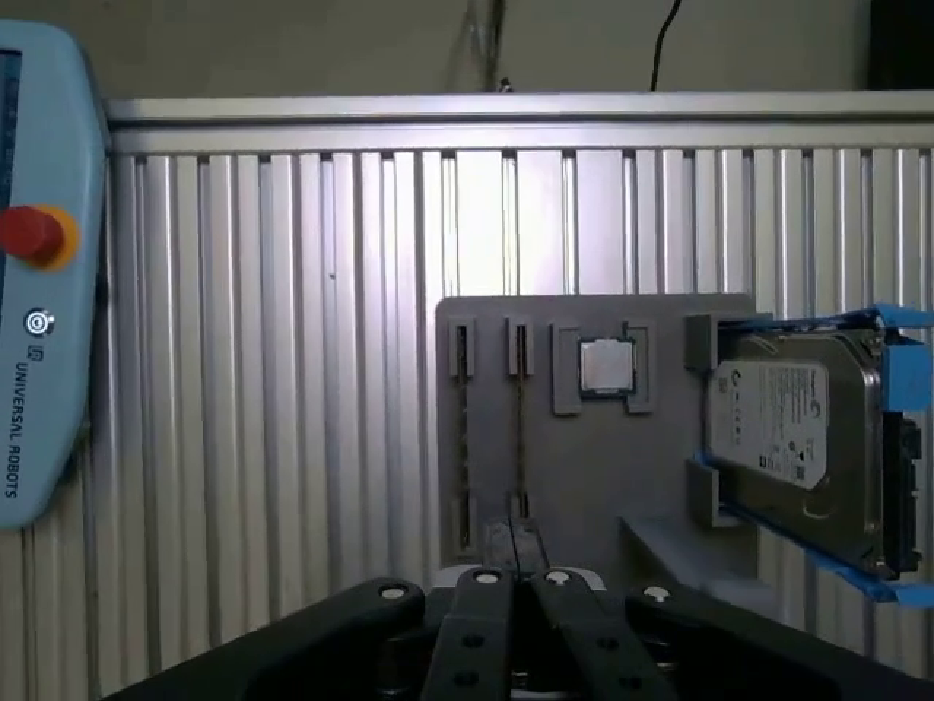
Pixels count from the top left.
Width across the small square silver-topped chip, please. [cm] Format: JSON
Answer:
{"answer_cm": 3.3}
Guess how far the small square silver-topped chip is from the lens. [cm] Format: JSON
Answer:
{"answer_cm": 35.5}
